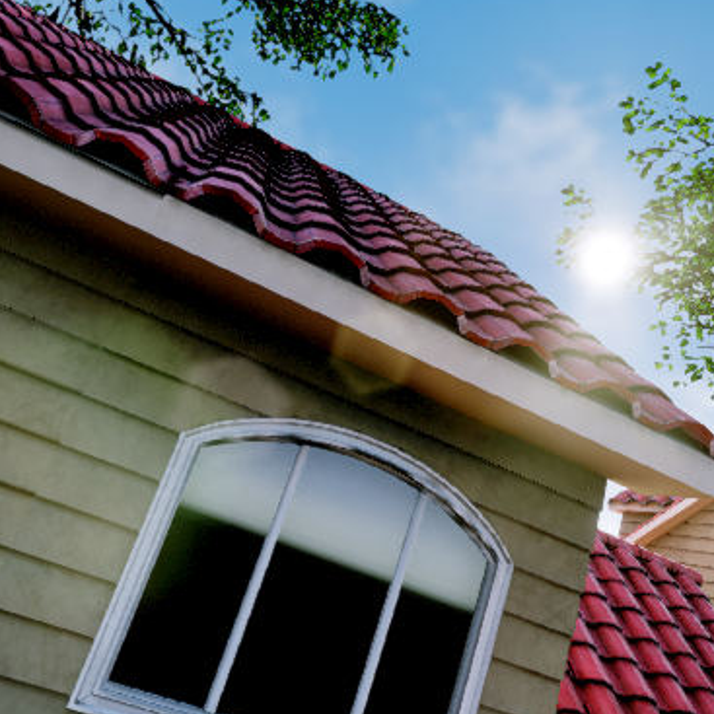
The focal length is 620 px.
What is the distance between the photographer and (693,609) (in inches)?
332

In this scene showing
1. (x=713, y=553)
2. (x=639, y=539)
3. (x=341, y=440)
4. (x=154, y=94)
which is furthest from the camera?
(x=639, y=539)

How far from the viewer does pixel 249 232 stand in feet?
9.45

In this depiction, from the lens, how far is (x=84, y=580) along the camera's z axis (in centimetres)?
274

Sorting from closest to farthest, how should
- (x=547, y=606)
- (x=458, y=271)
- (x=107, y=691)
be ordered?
(x=107, y=691), (x=547, y=606), (x=458, y=271)

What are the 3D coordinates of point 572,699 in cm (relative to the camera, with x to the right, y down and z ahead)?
(192, 308, 566)

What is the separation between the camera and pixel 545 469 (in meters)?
3.77

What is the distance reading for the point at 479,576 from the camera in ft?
11.6

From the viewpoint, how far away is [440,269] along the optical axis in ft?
14.4

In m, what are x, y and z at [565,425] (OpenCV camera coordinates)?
(1.06, 0.35, 3.29)

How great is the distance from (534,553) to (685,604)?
5922mm

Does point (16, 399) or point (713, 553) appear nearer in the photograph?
point (16, 399)

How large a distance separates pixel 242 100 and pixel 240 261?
14.5 meters

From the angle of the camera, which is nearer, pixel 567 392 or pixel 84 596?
pixel 84 596

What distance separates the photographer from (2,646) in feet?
8.42

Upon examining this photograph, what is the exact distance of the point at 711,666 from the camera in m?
7.40

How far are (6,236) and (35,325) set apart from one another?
0.45 metres

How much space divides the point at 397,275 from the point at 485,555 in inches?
65.1

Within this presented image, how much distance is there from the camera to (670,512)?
11964 millimetres

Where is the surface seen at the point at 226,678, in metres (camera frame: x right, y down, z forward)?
(-0.64, 1.55, 2.92)

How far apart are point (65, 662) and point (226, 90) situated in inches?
613

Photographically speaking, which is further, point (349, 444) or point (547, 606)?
point (547, 606)

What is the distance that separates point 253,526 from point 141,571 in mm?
587
